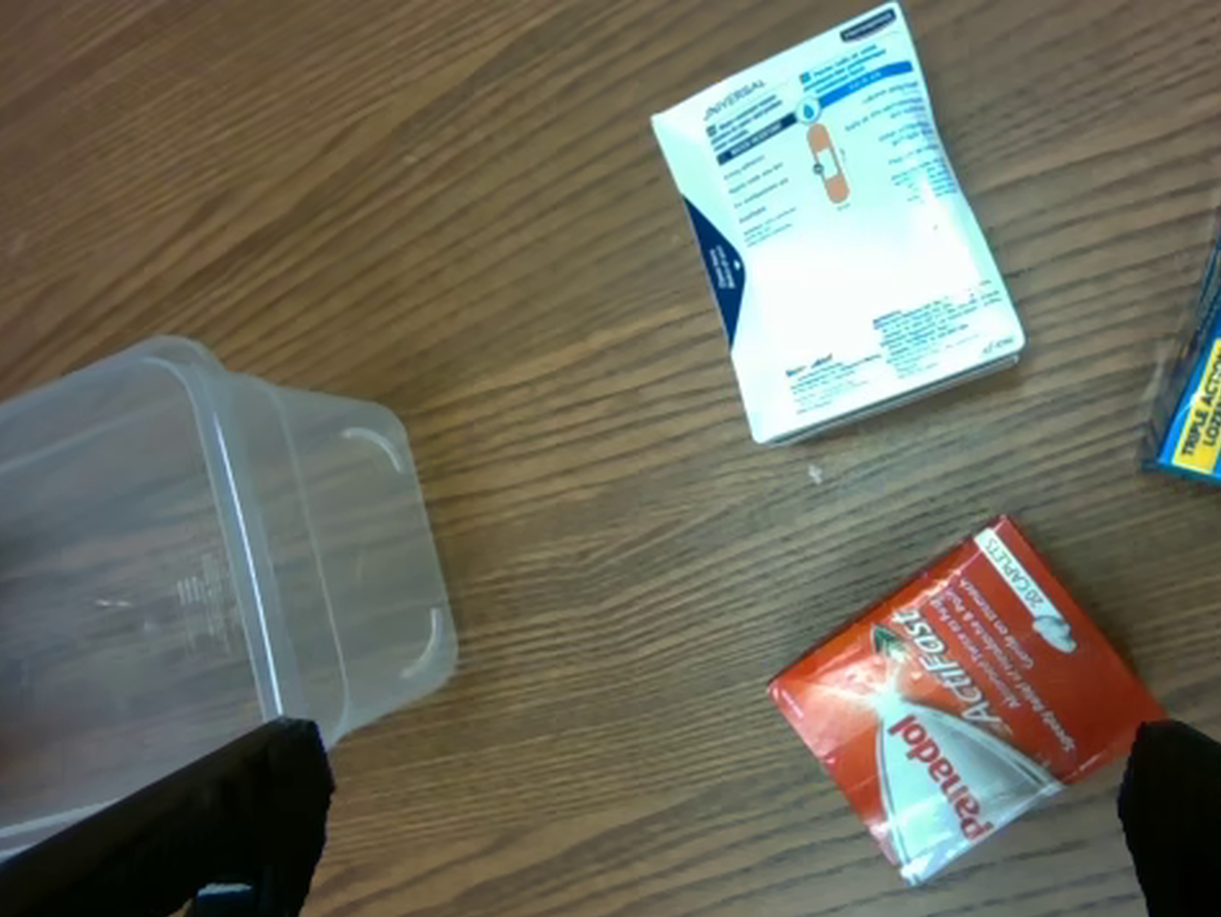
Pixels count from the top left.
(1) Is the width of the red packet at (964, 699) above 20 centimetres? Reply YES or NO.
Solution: NO
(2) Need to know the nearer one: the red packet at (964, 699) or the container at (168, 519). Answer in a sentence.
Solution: In the depth comparison of the red packet at (964, 699) and the container at (168, 519), the closer one is the red packet.
